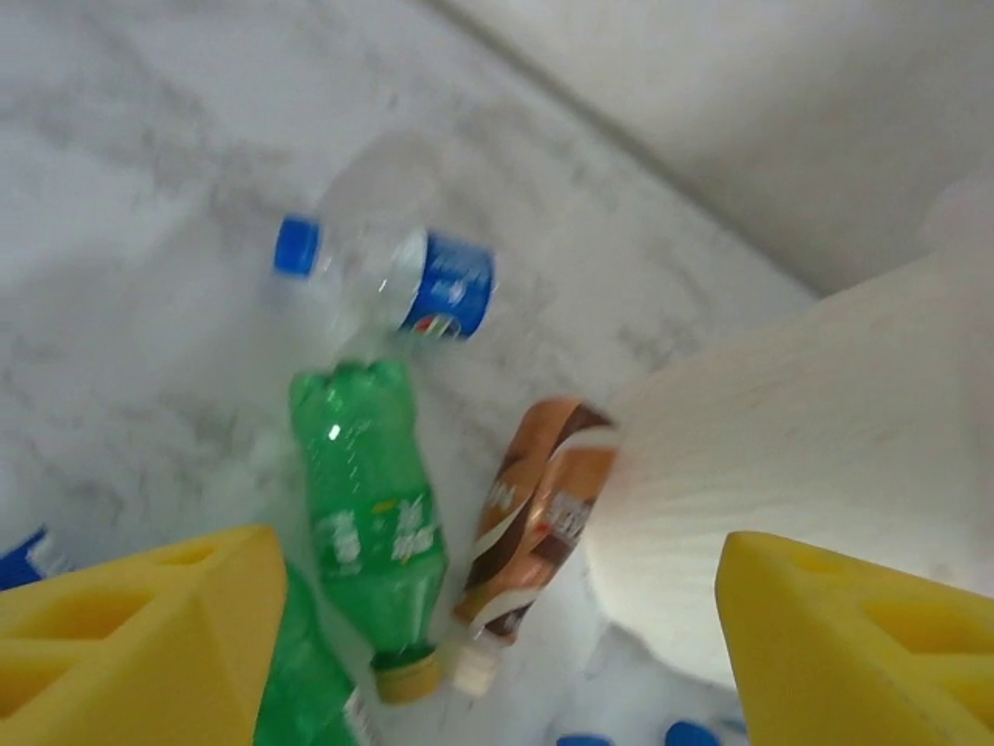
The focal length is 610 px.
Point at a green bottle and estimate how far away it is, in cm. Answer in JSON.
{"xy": [370, 501], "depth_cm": 27.1}
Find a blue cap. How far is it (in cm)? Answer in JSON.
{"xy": [298, 241], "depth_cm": 30.8}
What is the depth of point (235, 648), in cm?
8.0
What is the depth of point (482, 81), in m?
0.455
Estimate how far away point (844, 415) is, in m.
0.252
